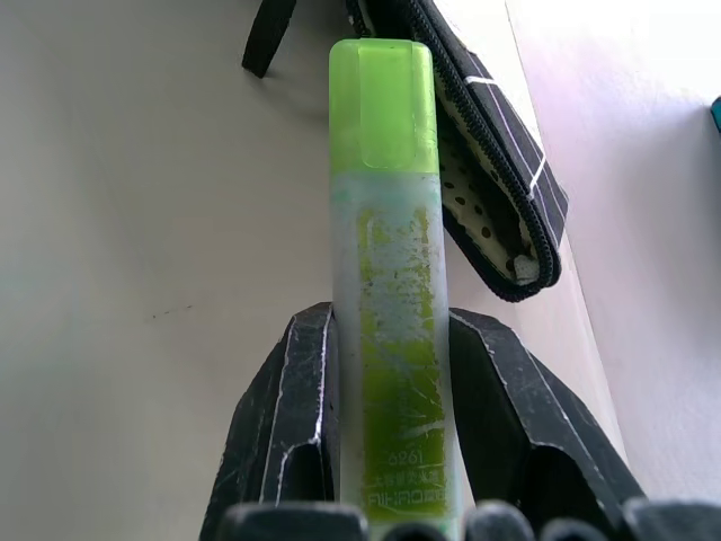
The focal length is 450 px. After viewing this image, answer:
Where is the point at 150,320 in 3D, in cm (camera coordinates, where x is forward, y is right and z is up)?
(13.6, -6.3, -1.6)

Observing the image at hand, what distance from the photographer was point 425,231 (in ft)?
0.29

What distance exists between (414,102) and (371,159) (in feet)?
0.05

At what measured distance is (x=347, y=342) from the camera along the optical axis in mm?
85

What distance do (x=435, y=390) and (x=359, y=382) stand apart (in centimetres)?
1.4

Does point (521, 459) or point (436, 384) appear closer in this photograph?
point (521, 459)

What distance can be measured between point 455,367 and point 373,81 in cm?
6.1

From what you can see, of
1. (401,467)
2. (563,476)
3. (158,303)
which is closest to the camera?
(563,476)

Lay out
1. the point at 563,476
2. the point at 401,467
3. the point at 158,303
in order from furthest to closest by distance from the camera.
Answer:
1. the point at 158,303
2. the point at 401,467
3. the point at 563,476

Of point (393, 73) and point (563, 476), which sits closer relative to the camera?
point (563, 476)

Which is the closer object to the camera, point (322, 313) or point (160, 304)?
point (322, 313)

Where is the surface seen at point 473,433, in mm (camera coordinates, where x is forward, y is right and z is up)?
(75, 20, -28)

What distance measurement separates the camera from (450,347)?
0.284 feet

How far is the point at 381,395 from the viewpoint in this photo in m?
0.08

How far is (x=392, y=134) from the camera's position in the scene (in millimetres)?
92

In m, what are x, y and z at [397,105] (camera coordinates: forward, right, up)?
(0.093, 0.009, 0.034)

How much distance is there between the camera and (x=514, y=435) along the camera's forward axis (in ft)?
0.20

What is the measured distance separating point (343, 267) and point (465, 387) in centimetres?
3.2

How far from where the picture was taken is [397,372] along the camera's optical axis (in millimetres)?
84

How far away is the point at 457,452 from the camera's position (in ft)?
0.28

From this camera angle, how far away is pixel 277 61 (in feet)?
0.61
